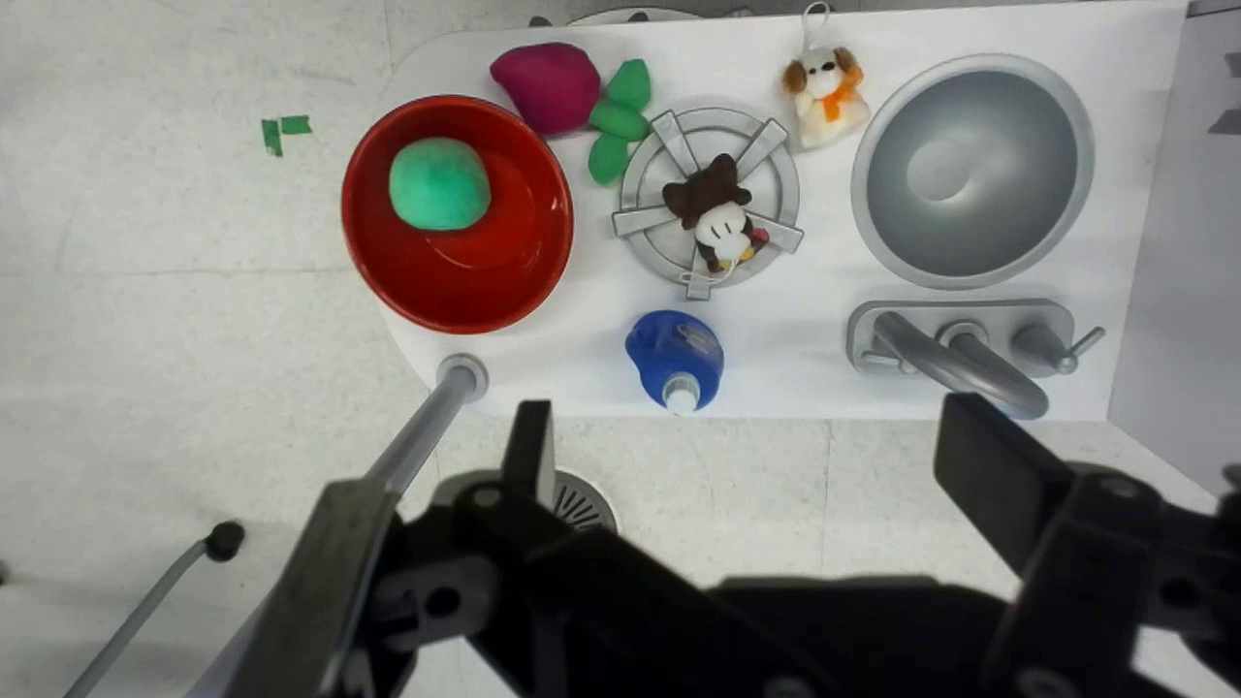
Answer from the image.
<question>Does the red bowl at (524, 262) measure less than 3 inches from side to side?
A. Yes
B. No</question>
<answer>B.</answer>
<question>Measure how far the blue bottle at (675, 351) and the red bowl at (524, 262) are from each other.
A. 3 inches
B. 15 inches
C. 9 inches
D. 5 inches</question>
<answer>D.</answer>
